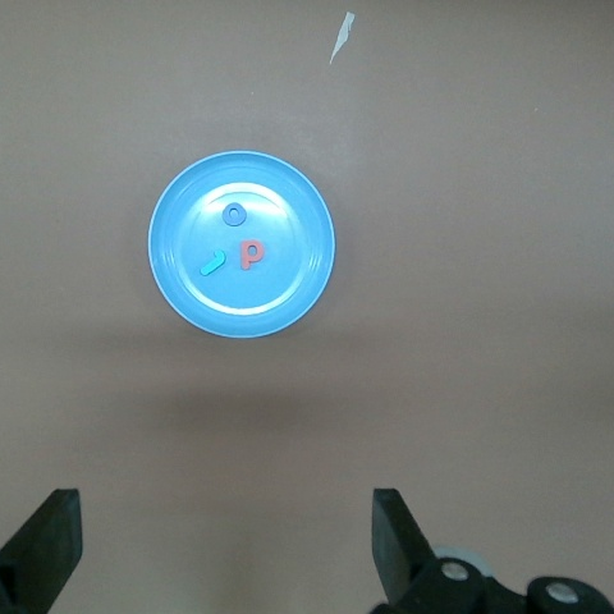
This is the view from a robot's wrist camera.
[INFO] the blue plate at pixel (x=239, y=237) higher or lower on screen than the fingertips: Higher.
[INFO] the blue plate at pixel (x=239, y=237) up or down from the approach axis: Up.
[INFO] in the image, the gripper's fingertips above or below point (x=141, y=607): Above.
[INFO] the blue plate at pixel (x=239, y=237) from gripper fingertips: 40 centimeters.
